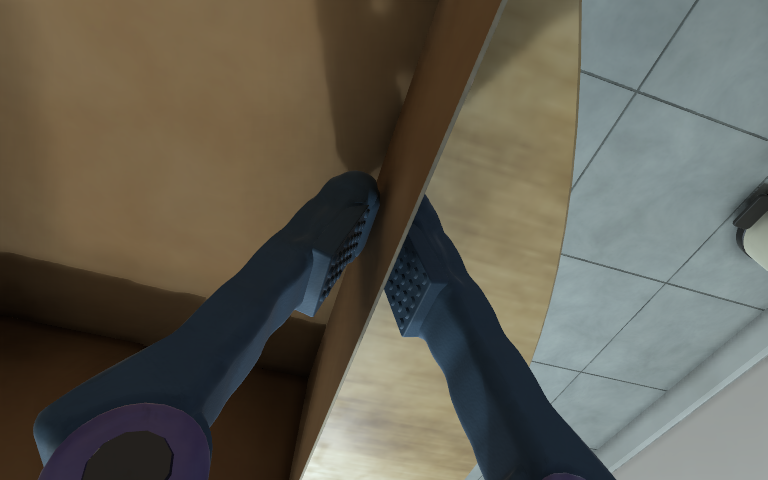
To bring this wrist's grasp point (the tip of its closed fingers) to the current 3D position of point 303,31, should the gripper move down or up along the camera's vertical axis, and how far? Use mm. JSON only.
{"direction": "up", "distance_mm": 54}

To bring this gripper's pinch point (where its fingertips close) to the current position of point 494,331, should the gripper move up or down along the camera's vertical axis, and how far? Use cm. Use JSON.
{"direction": "down", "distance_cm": 2.9}

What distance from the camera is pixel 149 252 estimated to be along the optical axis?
6.80 inches

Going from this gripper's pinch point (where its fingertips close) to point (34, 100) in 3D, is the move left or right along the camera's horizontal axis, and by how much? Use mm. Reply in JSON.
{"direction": "left", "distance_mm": 112}

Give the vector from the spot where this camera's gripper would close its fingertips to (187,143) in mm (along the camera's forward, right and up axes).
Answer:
(9, -65, 25)

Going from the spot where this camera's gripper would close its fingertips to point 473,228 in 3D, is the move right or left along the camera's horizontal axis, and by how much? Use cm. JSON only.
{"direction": "right", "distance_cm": 4.4}

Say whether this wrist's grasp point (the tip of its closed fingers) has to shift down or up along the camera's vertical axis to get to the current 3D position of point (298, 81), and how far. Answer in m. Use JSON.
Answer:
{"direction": "up", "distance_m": 0.042}

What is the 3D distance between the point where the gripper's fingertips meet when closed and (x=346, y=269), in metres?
0.046

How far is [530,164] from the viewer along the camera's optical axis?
0.167m

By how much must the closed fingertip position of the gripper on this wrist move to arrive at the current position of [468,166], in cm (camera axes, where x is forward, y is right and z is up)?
(3.2, 3.8, 2.1)

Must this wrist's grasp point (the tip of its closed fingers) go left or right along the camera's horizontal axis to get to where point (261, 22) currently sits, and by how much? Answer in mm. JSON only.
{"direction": "left", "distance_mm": 33}

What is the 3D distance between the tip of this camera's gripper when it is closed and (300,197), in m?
0.036

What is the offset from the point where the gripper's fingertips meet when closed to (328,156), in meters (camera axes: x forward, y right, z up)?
(0.011, -0.016, 0.021)

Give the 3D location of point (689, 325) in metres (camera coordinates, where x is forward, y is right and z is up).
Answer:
(1.306, 0.968, -0.271)

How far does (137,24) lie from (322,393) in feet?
0.428

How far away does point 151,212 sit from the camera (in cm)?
16.1

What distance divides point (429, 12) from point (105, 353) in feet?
0.669

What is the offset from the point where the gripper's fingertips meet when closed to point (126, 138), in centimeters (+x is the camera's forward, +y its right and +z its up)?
(0.8, -8.6, 2.7)

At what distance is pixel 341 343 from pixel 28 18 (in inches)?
5.33

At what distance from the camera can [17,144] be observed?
0.146m
